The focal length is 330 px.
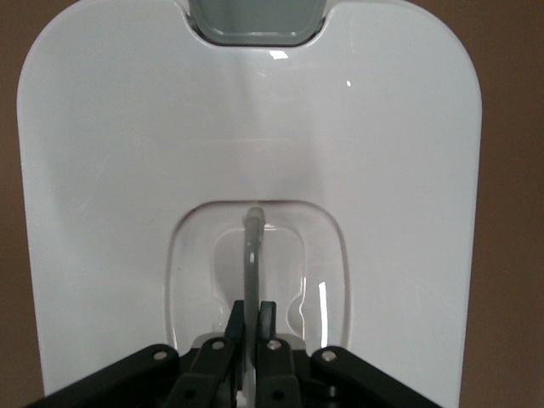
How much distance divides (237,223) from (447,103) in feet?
0.389

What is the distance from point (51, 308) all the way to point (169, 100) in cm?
12.0

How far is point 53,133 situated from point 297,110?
119mm

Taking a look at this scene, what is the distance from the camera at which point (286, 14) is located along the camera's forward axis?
14.7cm

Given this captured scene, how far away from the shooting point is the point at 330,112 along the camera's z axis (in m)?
0.158

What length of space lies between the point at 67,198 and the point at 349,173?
14.0 centimetres

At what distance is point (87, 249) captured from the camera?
166mm

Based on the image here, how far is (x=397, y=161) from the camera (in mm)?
162

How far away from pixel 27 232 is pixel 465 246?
9.87 inches

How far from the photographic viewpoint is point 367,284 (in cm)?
17.1

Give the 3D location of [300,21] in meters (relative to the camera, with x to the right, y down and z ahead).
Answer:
(0.012, -0.085, 0.150)

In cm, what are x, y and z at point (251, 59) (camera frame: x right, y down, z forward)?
(-1.1, -6.8, 15.0)

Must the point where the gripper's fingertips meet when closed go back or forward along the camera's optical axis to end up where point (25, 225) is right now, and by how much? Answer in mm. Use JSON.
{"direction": "forward", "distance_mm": 24}

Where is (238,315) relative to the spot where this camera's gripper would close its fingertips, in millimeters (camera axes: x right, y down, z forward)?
(-6, -14, -18)

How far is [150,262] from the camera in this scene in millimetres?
168

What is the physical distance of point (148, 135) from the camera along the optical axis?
0.518ft

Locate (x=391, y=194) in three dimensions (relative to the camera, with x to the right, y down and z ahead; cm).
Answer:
(5.9, -0.7, 16.5)

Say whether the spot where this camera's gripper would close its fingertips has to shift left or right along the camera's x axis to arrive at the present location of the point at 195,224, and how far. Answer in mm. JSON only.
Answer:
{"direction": "left", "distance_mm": 30}

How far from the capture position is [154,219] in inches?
6.48

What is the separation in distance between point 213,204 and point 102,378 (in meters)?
0.088

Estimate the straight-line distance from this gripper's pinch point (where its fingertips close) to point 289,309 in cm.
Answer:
2.2

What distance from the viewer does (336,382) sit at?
4.02 inches

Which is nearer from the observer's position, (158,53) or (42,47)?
(158,53)
